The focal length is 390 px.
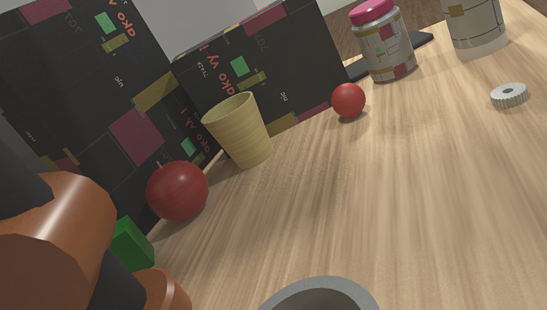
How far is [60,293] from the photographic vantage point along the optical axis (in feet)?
0.802

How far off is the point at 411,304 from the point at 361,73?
1.350 ft

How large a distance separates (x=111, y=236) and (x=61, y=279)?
0.237 feet

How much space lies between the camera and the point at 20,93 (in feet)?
1.314

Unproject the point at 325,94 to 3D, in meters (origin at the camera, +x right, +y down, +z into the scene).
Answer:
(0.073, -0.084, 0.546)

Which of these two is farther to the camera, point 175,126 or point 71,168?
point 175,126

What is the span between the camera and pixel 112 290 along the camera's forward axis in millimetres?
283

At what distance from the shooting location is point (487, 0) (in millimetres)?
433

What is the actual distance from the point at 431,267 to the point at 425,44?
427 mm

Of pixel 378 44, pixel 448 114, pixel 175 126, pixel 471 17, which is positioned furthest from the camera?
pixel 175 126

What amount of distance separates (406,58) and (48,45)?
0.429 meters

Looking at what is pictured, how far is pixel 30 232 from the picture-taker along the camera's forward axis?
23.1 cm

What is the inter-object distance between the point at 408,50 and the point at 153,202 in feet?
1.220

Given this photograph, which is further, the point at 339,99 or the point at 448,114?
the point at 339,99

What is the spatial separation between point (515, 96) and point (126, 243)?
400 mm

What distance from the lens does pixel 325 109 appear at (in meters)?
0.555

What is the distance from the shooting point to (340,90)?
1.558 feet

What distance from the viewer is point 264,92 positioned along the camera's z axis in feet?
1.762

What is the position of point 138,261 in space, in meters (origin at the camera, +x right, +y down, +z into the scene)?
(-0.143, 0.113, 0.414)

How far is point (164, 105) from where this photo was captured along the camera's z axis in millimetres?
546

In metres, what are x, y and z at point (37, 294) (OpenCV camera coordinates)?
(-0.146, 0.086, 0.242)

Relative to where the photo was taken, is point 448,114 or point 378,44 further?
point 378,44

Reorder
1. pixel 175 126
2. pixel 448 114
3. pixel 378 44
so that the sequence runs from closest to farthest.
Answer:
pixel 448 114
pixel 378 44
pixel 175 126
